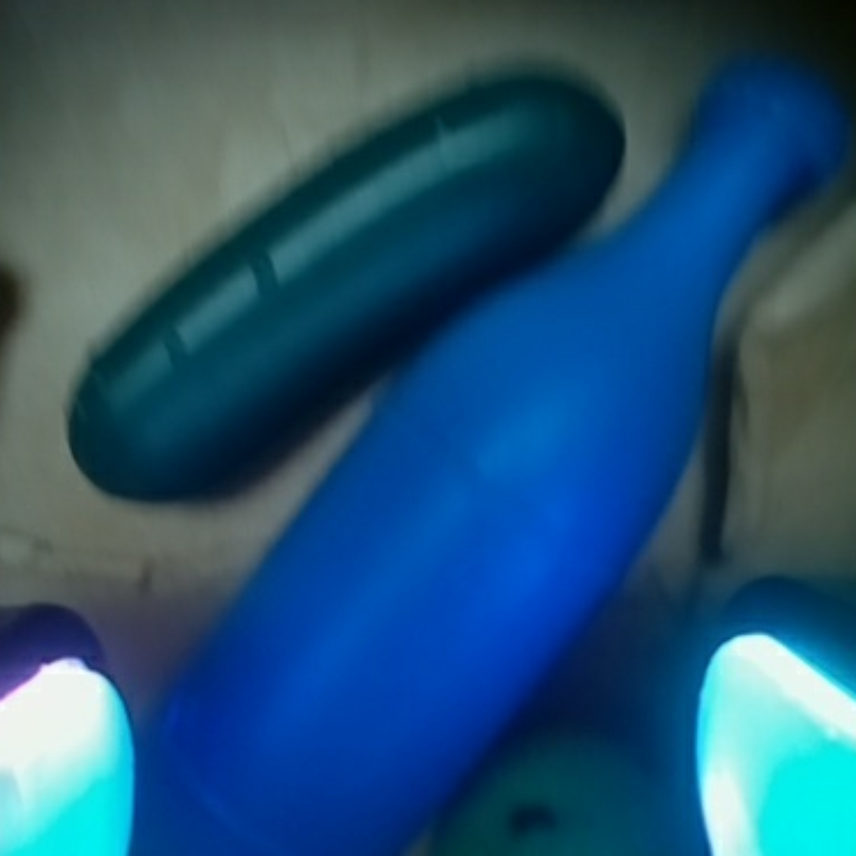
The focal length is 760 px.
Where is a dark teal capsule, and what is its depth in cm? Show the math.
Location: (344, 277)
Endpoints: (84, 473), (592, 92)
Span in the image = sqrt((592 - 84)**2 + (473 - 92)**2) = 635 px
Real span ~ 7.1 cm
Depth = focal length * real span / span in the image = 760 * 7.1 / 635 = 8.5 cm
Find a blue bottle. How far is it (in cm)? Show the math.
Location: (465, 544)
Endpoints: (377, 411), (611, 587)
Span in the image = sqrt((611 - 377)**2 + (587 - 411)**2) = 293 px
Real span ~ 3.0 cm
Depth = focal length * real span / span in the image = 760 * 3.0 / 293 = 7.8 cm
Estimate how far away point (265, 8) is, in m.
0.097
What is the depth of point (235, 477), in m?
0.093
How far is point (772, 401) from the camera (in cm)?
9.3
